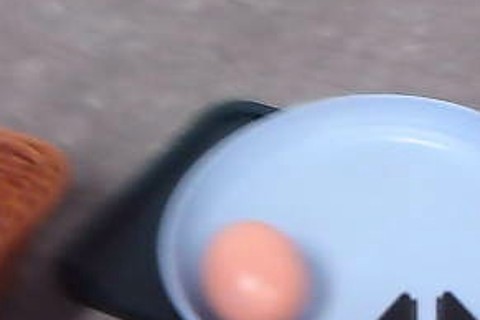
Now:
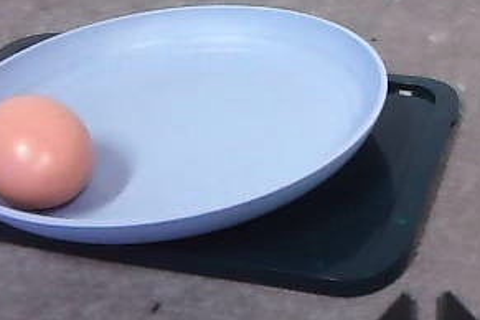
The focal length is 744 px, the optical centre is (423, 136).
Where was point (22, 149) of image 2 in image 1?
[248, 284]
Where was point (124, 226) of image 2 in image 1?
out of view
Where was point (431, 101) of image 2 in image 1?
out of view
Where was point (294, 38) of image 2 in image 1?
[471, 139]
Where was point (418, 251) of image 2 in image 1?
out of view
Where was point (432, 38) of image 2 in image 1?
out of view
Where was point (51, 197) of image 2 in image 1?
out of view
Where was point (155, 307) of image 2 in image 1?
out of view
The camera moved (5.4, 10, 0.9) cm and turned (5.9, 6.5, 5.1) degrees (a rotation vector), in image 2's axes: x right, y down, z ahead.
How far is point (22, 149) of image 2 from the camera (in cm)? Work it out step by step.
Match in image 1: (248, 284)
Lens distortion: small
Corrected for the turn = (248, 284) rotated by (-5.9, -6.5, -5.1) degrees = (168, 392)
Shift in y = 392 − 149 = 243 px
Pixels from centre = 392 − 136 = 256 px
Depth = (focal length × move down − pixels from centre × move ahead) ÷ shift = (744 × 10 − 256 × 0.9) ÷ 243 = (7440 − 230.4) ÷ 243 = 7209.6 ÷ 243 = 29.7 cm
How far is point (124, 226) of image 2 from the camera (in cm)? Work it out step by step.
Match in image 1: out of view, so can't triangulate
Depth ≈ 27.6 cm
